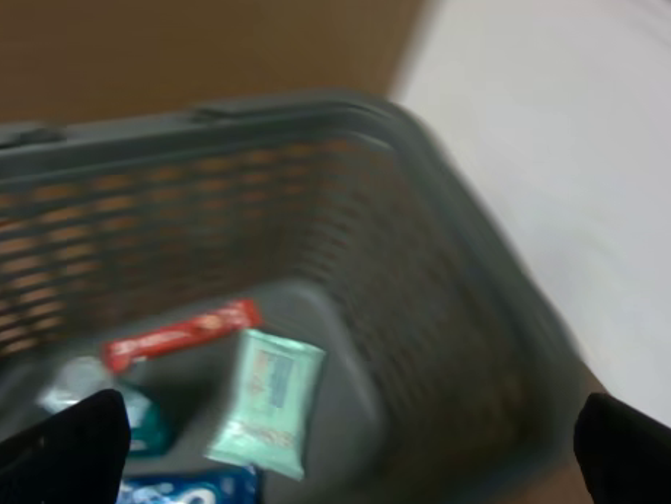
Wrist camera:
Q1. Would the spot at pixel (83, 268) be farther from the viewpoint than the spot at pixel (313, 283)?
A1. no

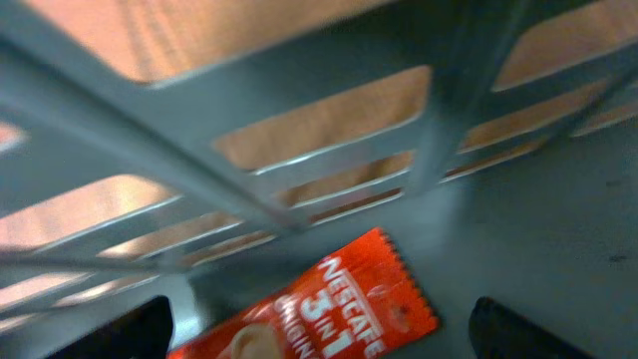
Q2. Would the spot at pixel (144, 319) be farther from the viewpoint than the spot at pixel (226, 24)?
A2. no

